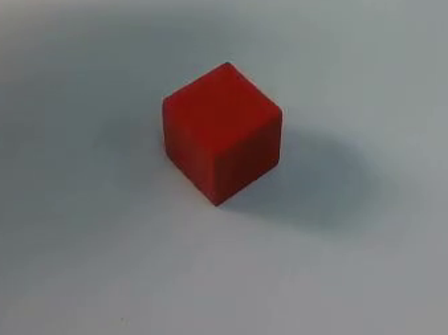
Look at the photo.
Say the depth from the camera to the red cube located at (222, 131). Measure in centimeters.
The depth is 44.2 centimeters.

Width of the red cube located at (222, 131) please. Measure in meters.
Looks like 0.071 meters.

